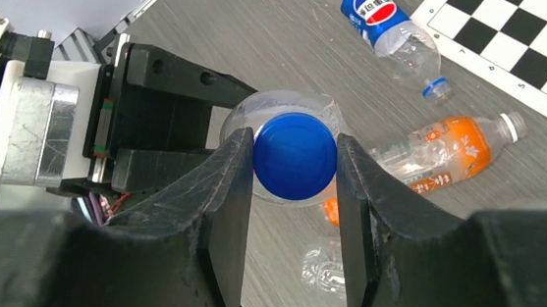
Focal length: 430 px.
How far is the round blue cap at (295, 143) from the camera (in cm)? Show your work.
Real size ~ 3.0 cm
Opposite edges: (295, 113), (295, 200)
Apparent size = 200 - 113 = 87 px
Depth = focal length * real size / apparent size = 430 * 3.0 / 87 = 14.8 cm
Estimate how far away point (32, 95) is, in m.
0.168
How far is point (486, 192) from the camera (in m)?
0.433
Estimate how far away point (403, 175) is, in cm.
40.9
